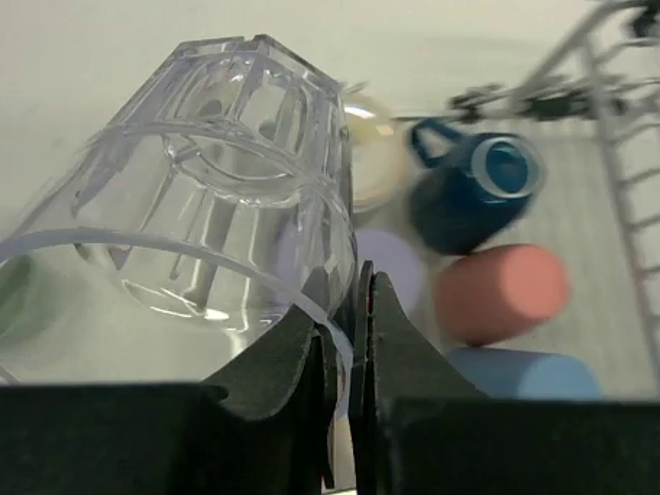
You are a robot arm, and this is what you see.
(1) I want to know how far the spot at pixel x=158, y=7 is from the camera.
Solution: 54.5 cm
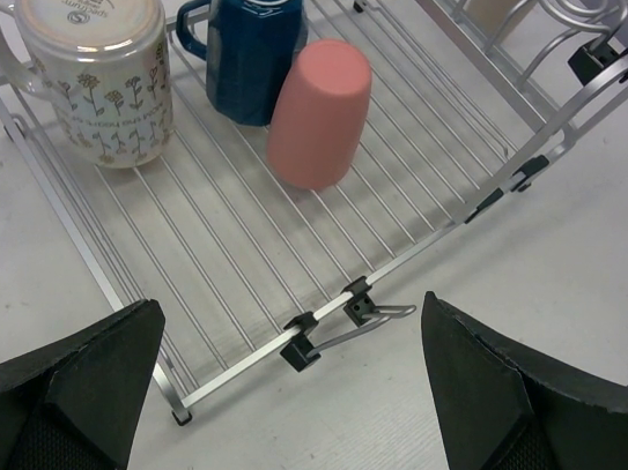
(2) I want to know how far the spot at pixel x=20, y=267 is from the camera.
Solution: 35.9 cm
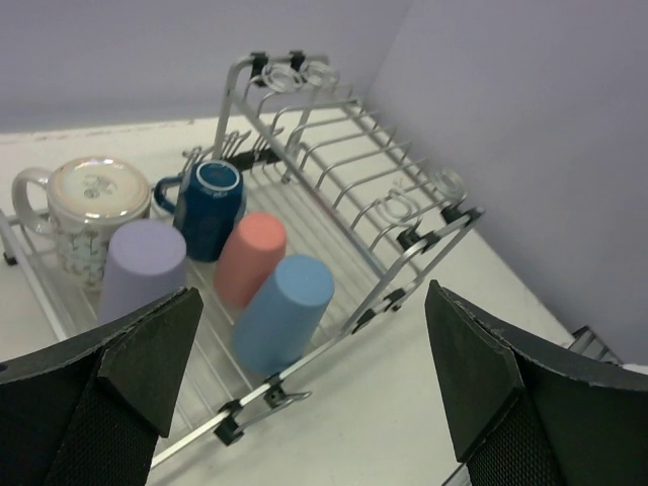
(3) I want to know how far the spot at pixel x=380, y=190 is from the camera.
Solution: 79.1 cm
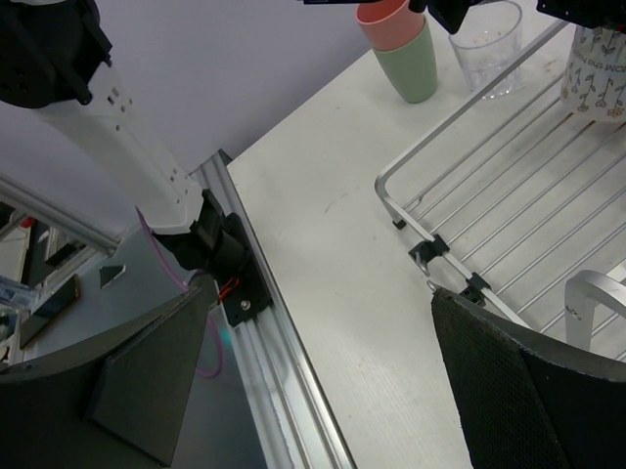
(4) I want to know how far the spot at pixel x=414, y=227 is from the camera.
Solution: 38.9 cm
